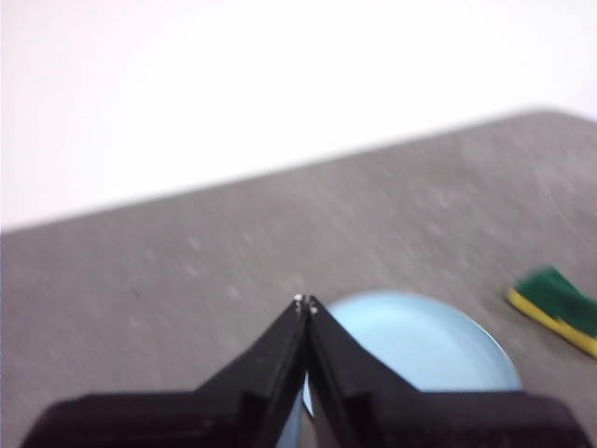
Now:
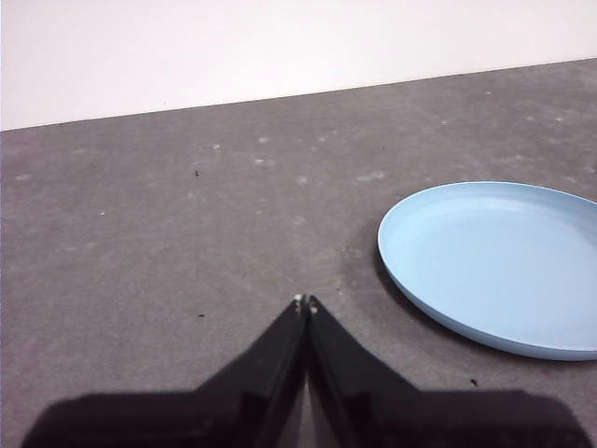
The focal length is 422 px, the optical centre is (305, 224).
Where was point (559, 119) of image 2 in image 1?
[442, 203]
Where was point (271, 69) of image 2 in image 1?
[196, 163]
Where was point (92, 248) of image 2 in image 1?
[45, 397]
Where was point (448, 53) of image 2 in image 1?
[352, 135]
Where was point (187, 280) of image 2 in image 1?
hidden
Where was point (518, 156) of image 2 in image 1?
[409, 250]
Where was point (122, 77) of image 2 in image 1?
[50, 186]
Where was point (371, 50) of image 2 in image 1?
[286, 139]
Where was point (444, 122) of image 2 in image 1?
[351, 212]
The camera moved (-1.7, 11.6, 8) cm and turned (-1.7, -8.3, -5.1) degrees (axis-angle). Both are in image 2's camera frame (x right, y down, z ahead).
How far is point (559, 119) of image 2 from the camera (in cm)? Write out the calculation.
Same point in image 1: (442, 203)
Lens distortion: small
Corrected for the turn = (442, 203) rotated by (1.7, 8.3, 5.1) degrees = (516, 205)
Disparity in y = 205 - 119 = 86 px
Pixels from centre = 205 - 224 = -19 px
Depth = (focal length * move down - pixels from centre * move ahead) / disparity = (422 * 11.6 - (-19) * 8) / 86 = (4895.2 - (-152)) / 86 = 5047.2 / 86 = 58.7 cm
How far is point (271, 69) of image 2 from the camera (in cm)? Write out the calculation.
Same point in image 1: (196, 163)
Lens distortion: small
Corrected for the turn = (196, 163) rotated by (1.7, 8.3, 5.1) degrees = (265, 145)
Disparity in y = 145 - 69 = 76 px
Pixels from centre = 145 - 224 = -79 px
Depth = (focal length * move down - pixels from centre * move ahead) / disparity = (422 * 11.6 - (-79) * 8) / 76 = (4895.2 - (-632)) / 76 = 5527.2 / 76 = 72.7 cm
